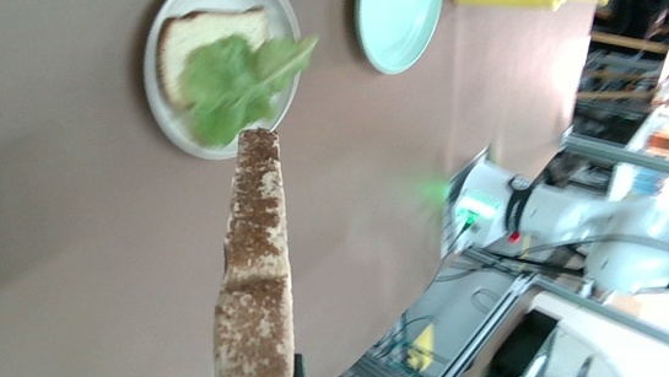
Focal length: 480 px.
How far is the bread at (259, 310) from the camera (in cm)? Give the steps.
Actual size: about 2.0 cm
Edge pixels: (216, 310), (291, 310)
Size in pixels = 291 - 216 = 75 px
Distance from the camera = focal length * actual size / size in pixels = 480 * 2.0 / 75 = 12.8 cm
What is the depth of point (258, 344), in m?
0.12
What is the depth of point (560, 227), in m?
0.96
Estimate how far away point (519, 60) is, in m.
1.11
